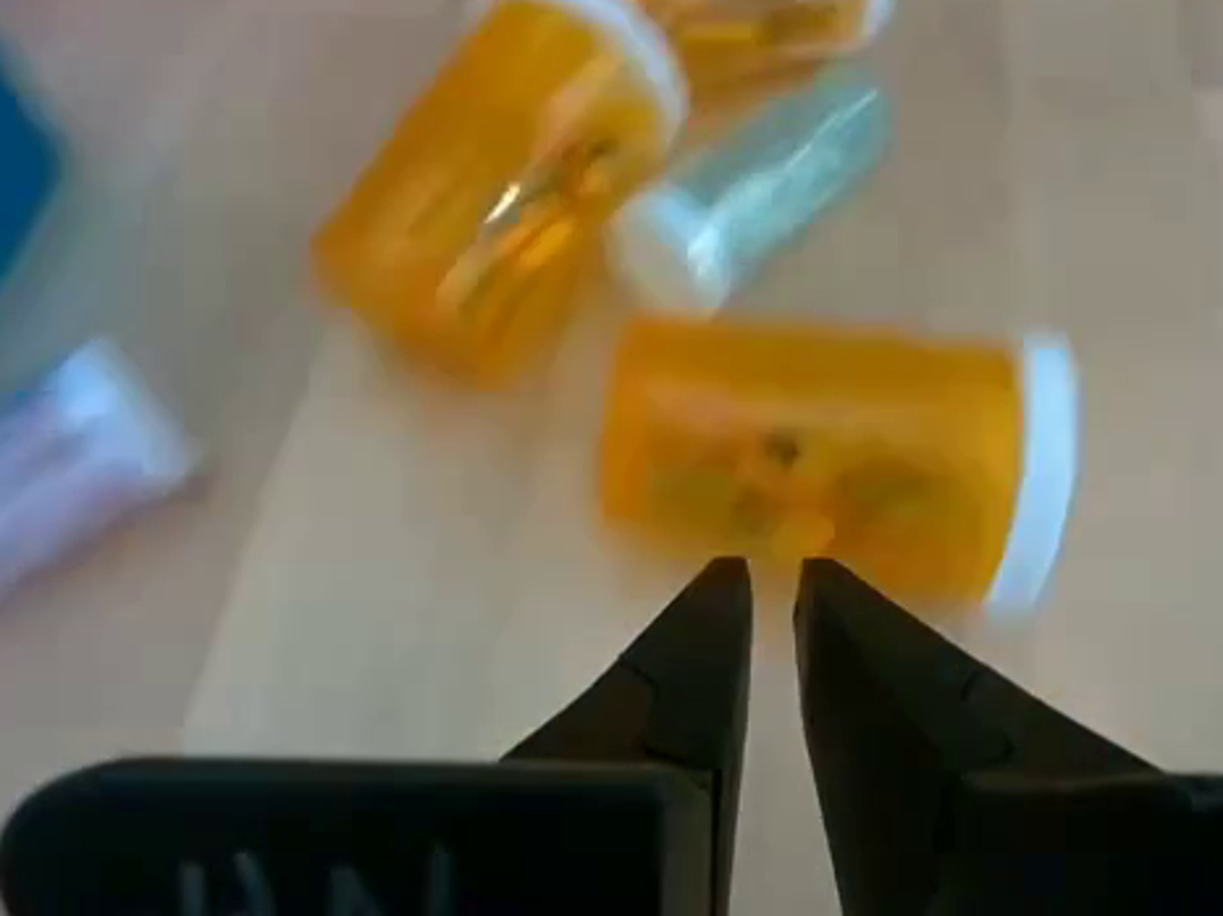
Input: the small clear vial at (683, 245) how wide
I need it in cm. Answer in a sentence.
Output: I'd say 2.3 centimeters.
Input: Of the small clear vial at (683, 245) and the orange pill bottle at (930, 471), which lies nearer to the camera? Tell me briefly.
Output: The orange pill bottle, I think.
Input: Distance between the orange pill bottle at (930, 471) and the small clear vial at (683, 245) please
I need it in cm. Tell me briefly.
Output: roughly 6.4 centimeters
